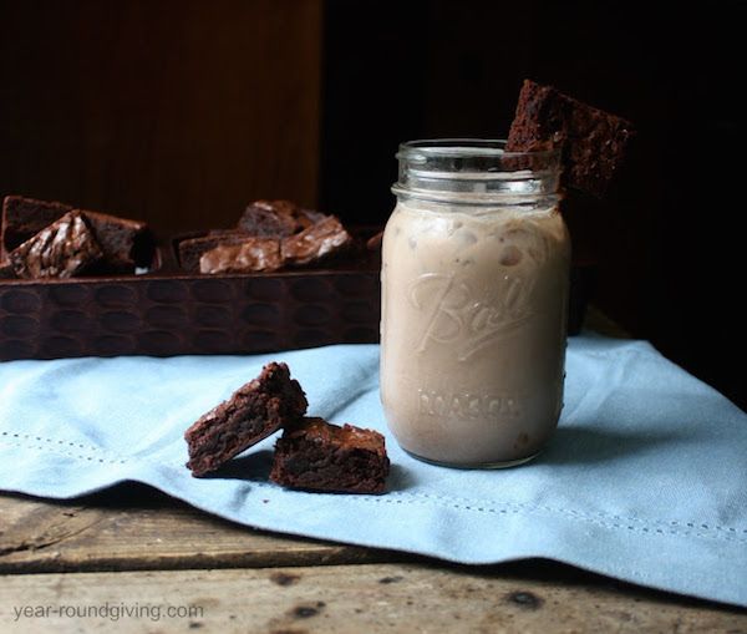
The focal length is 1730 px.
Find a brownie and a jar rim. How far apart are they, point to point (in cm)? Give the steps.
Brownie: pixel (572, 133), depth ≈ 71.1 cm
Jar rim: pixel (467, 148), depth ≈ 71.7 cm
Difference in the image plane ≈ 4.3 cm
Depth difference = 71.7 - 71.1 = 0.6 cm
Distance = √(difference in the image plane² + depth difference²) = √(4.3² + 0.6²) = 4.3 cm
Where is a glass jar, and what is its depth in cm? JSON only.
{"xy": [473, 302], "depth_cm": 69.3}
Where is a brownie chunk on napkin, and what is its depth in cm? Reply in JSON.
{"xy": [244, 419], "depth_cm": 68.5}
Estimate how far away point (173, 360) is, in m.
0.868
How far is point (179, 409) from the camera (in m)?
0.778
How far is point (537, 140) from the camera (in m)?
0.707
